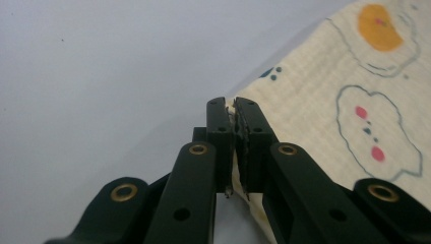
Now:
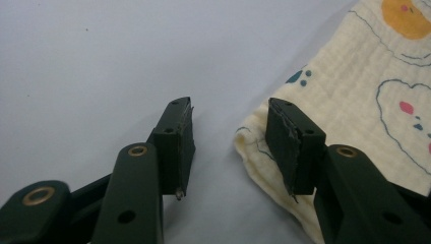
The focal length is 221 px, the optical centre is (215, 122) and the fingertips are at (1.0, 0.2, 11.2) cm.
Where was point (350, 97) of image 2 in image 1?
[314, 95]
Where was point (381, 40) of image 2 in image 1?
[350, 48]
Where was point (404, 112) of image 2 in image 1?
[357, 116]
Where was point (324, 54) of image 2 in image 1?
[295, 53]
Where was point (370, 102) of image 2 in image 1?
[331, 102]
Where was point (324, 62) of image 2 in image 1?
[295, 61]
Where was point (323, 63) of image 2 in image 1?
[294, 61]
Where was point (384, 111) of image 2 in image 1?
[341, 112]
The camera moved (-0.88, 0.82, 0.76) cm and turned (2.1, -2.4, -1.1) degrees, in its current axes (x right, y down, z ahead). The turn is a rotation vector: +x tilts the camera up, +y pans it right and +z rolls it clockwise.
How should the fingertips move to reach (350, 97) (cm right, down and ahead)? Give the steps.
In image 1: (314, 95)
Lens distortion: small
Without the rotation = (314, 95) rotated by (-2.1, 2.4, 1.1) degrees = (325, 105)
Disparity in x = 325 - 350 = -25 px
Pixels from centre = 325 - 215 = 110 px
Depth = (focal length * move right - pixels from centre * move ahead) / disparity = (221 * (-0.88) - 110 * 0.76) / (-25) = (-194.48 - 83.6) / (-25) = -278.08 / (-25) = 11.1 cm
Right of the camera = (x - centre x) * depth / focal length = (350 - 215) * 11.1 / 221 = 6.8 cm
Down from the camera = (y - centre y) * depth / focal length = (97 - 122) * 11.1 / 221 = -1.3 cm
Offset = (right, down, depth) - fingertips = (6.8, -1.3, 11.1) - (1.0, 0.2, 11.2) = (5.8, -1.5, -0.1) cm
Would closing now pinch that exact spot? no
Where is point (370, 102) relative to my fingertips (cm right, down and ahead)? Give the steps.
In image 1: (331, 102)
Lens distortion: small
Without the rotation = (331, 102) rotated by (-2.1, 2.4, 1.1) degrees = (343, 112)
Disparity in x = 343 - 370 = -27 px
Pixels from centre = 343 - 215 = 128 px
Depth = (focal length * move right - pixels from centre * move ahead) / disparity = (221 * (-0.88) - 128 * 0.76) / (-27) = (-194.48 - 97.28) / (-27) = -291.76 / (-27) = 10.8 cm
Right of the camera = (x - centre x) * depth / focal length = (370 - 215) * 10.8 / 221 = 7.6 cm
Down from the camera = (y - centre y) * depth / focal length = (102 - 122) * 10.8 / 221 = -1.0 cm
Offset = (right, down, depth) - fingertips = (7.6, -1.0, 10.8) - (1.0, 0.2, 11.2) = (6.6, -1.2, -0.4) cm
Would closing now pinch that exact spot? no
